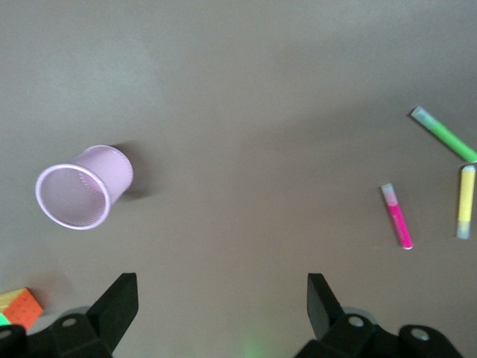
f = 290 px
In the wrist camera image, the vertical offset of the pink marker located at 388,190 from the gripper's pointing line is two centimetres up.
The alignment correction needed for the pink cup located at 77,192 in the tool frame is twenty-three centimetres to the left and two centimetres up.
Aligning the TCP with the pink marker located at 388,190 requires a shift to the right.
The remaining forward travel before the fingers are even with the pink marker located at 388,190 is thirty centimetres.
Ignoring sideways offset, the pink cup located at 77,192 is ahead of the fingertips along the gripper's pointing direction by twenty-six centimetres.
